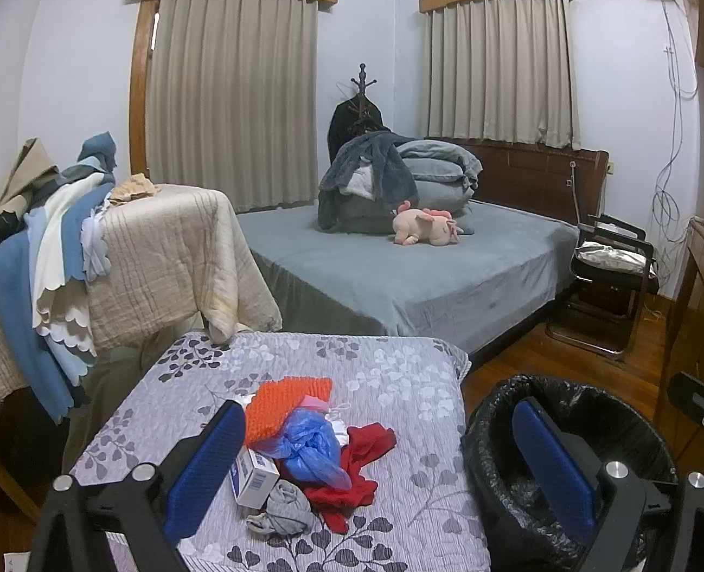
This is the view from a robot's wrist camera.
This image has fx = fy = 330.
> Measure the straight-line distance from point (487, 354) to point (186, 521). I need it in cm. Digits only.
143.2
> Say the depth of point (366, 283). I need it in cm. Digits only.
99.7
> How far away does point (186, 521) sit from the point where this was shot? I need it in cm. Digits only.
6.4
> Could you estimate how far point (292, 147) is from the camera? I need it in cm. Digits only.
267.9
> ok so point (408, 557) and point (487, 354), which one is further away from the camera in this shot
point (487, 354)
> What's the distance from my viewpoint to point (429, 397)? I need it in cm. Digits only.
48.3
> distance point (408, 557) and point (292, 147)
I need it in cm. Digits only.
289.8
